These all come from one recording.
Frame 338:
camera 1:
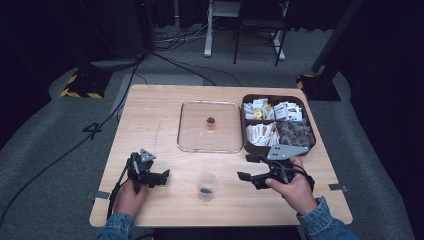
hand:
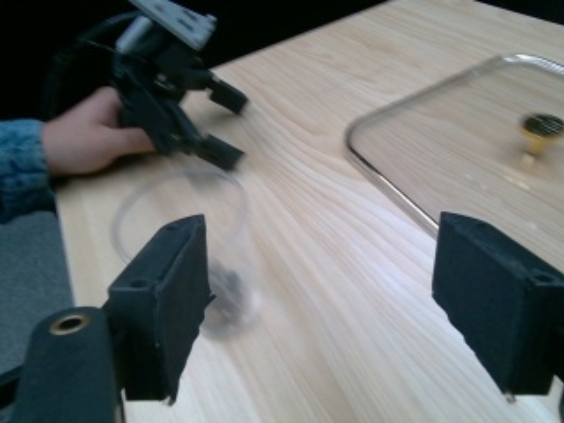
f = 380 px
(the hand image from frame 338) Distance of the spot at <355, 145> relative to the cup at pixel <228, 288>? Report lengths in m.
Approximately 0.197 metres.

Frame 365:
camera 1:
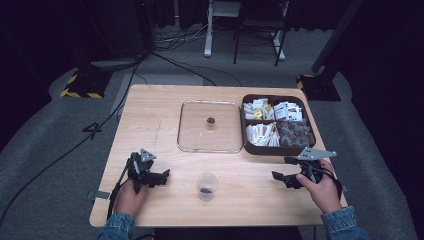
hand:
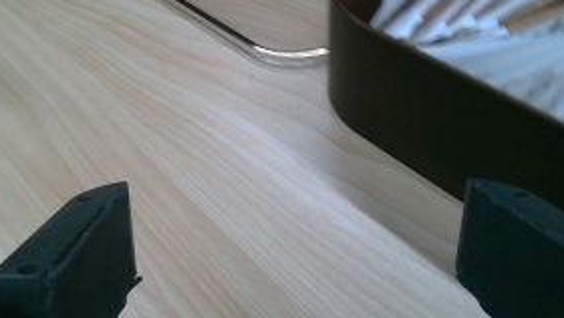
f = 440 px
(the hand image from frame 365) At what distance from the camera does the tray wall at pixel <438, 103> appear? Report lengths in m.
Approximately 0.166 metres.

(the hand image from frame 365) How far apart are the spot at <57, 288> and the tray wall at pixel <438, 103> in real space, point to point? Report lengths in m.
Approximately 0.143 metres.

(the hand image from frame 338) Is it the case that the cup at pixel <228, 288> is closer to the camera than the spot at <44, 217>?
Yes.

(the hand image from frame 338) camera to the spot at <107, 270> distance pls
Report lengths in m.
Approximately 0.300 metres.

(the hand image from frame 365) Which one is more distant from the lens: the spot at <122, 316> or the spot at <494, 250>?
The spot at <122, 316>.

